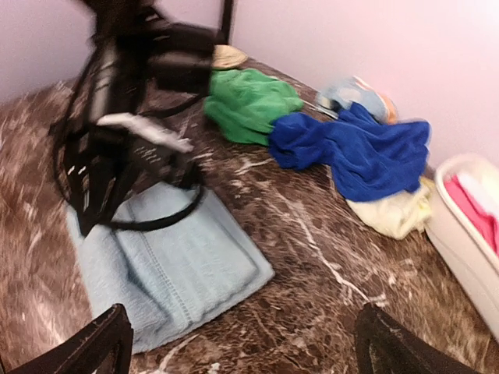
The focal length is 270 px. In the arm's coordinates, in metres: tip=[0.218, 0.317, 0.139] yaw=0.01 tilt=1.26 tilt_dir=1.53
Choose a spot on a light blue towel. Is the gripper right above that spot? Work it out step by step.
Light blue towel: pixel (177, 276)
Spot straight below the gripper: (218, 366)
Gap right in the image ≈ -0.040 m
Gap up in the image ≈ 0.073 m
Image right, in the arm's axes = (cos(yaw), sin(yaw)) = (cos(0.01), sin(0.01)) = (1.000, 0.010)
Image up, in the arm's axes = (-sin(yaw), cos(yaw)) = (-0.010, 1.000)
Move = gap right · image right + gap up · image up = -0.040 · (1.000, 0.010) + 0.073 · (-0.010, 1.000) = (-0.041, 0.073) m
Target = tip + move = (0.218, 0.317) + (-0.041, 0.073) = (0.177, 0.390) m
Length of the move = √((-0.041)² + 0.073²) = 0.084 m
Lined up (within 0.02 m)? 0.084 ≥ 0.02, so no
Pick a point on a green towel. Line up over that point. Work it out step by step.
Green towel: pixel (248, 99)
Spot straight below the gripper: (218, 366)
Gap right in the image ≈ 0.023 m
Gap up in the image ≈ 0.385 m
Image right, in the arm's axes = (cos(yaw), sin(yaw)) = (cos(0.01), sin(0.01)) = (1.000, 0.010)
Image up, in the arm's axes = (-sin(yaw), cos(yaw)) = (-0.010, 1.000)
Move = gap right · image right + gap up · image up = 0.023 · (1.000, 0.010) + 0.385 · (-0.010, 1.000) = (0.019, 0.385) m
Target = tip + move = (0.218, 0.317) + (0.019, 0.385) = (0.237, 0.702) m
Length of the move = √(0.019² + 0.385²) = 0.385 m
Lined up already (within 0.02 m)? 0.385 ≥ 0.02, so no
